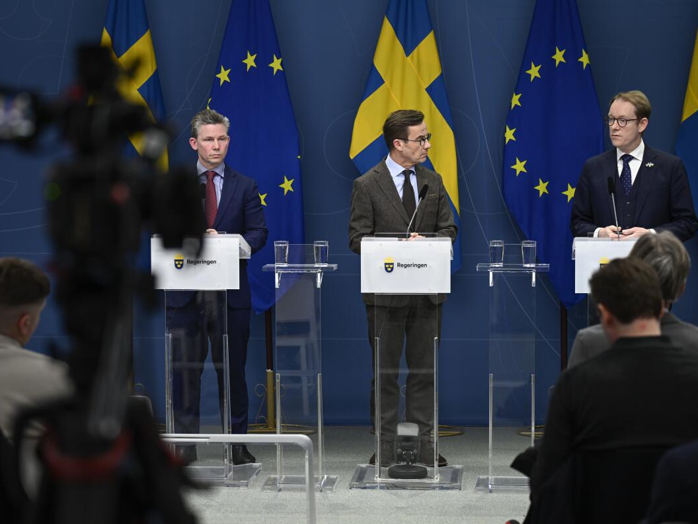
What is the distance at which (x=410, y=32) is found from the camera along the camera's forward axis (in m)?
14.1

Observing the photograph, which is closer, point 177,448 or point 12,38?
point 177,448

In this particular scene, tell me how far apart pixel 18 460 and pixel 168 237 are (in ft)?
1.68

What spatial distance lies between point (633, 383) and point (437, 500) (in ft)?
17.1

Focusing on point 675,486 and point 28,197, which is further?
point 28,197

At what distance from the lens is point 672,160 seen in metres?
11.6

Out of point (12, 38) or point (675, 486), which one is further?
point (12, 38)

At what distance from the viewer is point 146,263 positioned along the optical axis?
1352 cm

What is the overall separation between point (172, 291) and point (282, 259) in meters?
0.74

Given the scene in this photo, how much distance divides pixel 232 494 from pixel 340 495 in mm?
572

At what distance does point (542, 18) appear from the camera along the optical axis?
45.6ft

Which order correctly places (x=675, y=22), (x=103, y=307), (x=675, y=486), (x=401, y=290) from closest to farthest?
1. (x=103, y=307)
2. (x=675, y=486)
3. (x=401, y=290)
4. (x=675, y=22)

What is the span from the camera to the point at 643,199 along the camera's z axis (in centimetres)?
1160

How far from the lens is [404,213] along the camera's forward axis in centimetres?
1157

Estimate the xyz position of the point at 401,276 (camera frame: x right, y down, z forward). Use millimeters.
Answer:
(269, 76, 10252)

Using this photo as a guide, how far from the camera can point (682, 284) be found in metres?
6.43

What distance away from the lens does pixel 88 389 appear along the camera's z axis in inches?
119

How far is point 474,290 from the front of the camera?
1455 cm

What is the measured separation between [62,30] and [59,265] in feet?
39.0

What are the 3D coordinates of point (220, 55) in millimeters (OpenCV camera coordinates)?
(-918, -1470, 14269)

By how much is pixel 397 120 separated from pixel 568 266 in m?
2.93

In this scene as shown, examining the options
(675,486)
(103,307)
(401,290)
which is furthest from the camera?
(401,290)

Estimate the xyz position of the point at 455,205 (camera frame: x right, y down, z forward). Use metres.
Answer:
(0.75, -0.40, 14.01)
